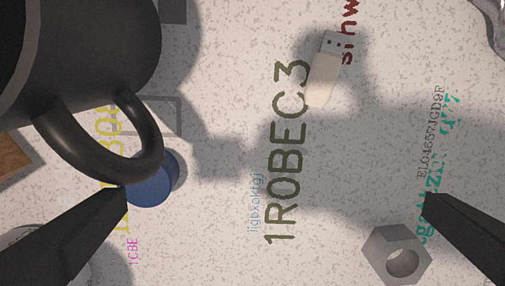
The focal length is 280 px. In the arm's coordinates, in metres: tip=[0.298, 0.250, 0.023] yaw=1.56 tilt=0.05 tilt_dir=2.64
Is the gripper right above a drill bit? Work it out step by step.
Drill bit: pixel (496, 19)
Where the gripper would land: (262, 147)
Gap right in the picture ~ 0.115 m
Gap up in the picture ~ 0.071 m
Picture right, in the arm's axes = (cos(yaw), sin(yaw)) = (cos(1.56), sin(1.56)) = (0.011, 1.000)
Picture up, in the arm's axes = (-sin(yaw), cos(yaw)) = (-1.000, 0.011)
Move = gap right * picture right + gap up * picture up = 0.115 * (0.011, 1.000) + 0.071 * (-1.000, 0.011) = (-0.070, 0.116) m
Goal = tip + move = (0.298, 0.250) + (-0.070, 0.116) = (0.228, 0.366) m
Distance to move = sqrt((-0.070)**2 + 0.116**2) = 0.135 m
Lined up (within 0.02 m)? 0.135 >= 0.02, so no
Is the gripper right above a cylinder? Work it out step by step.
Cylinder: pixel (155, 185)
Where the gripper would land: (262, 147)
Gap right in the picture ~ -0.058 m
Gap up in the picture ~ -0.016 m
Picture right, in the arm's axes = (cos(yaw), sin(yaw)) = (cos(1.56), sin(1.56)) = (0.011, 1.000)
Picture up, in the arm's axes = (-sin(yaw), cos(yaw)) = (-1.000, 0.011)
Move = gap right * picture right + gap up * picture up = -0.058 * (0.011, 1.000) + (-0.016) * (-1.000, 0.011) = (0.015, -0.058) m
Goal = tip + move = (0.298, 0.250) + (0.015, -0.058) = (0.313, 0.192) m
Distance to move = sqrt(0.015**2 + (-0.058)**2) = 0.060 m
Lined up (within 0.02 m)? 0.060 >= 0.02, so no
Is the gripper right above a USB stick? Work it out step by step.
USB stick: pixel (324, 69)
Where the gripper would land: (262, 147)
Gap right in the picture ~ 0.031 m
Gap up in the picture ~ 0.044 m
Picture right, in the arm's axes = (cos(yaw), sin(yaw)) = (cos(1.56), sin(1.56)) = (0.011, 1.000)
Picture up, in the arm's axes = (-sin(yaw), cos(yaw)) = (-1.000, 0.011)
Move = gap right * picture right + gap up * picture up = 0.031 * (0.011, 1.000) + 0.044 * (-1.000, 0.011) = (-0.044, 0.031) m
Goal = tip + move = (0.298, 0.250) + (-0.044, 0.031) = (0.254, 0.281) m
Distance to move = sqrt((-0.044)**2 + 0.031**2) = 0.054 m
Lined up (within 0.02 m)? 0.054 >= 0.02, so no
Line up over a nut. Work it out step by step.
Nut: pixel (402, 263)
Where the gripper would land: (262, 147)
Gap right in the picture ~ 0.092 m
Gap up in the picture ~ -0.075 m
Picture right, in the arm's axes = (cos(yaw), sin(yaw)) = (cos(1.56), sin(1.56)) = (0.011, 1.000)
Picture up, in the arm's axes = (-sin(yaw), cos(yaw)) = (-1.000, 0.011)
Move = gap right * picture right + gap up * picture up = 0.092 * (0.011, 1.000) + (-0.075) * (-1.000, 0.011) = (0.076, 0.091) m
Goal = tip + move = (0.298, 0.250) + (0.076, 0.091) = (0.374, 0.341) m
Distance to move = sqrt(0.076**2 + 0.091**2) = 0.119 m
Already lined up (within 0.02 m)? 0.119 >= 0.02, so no
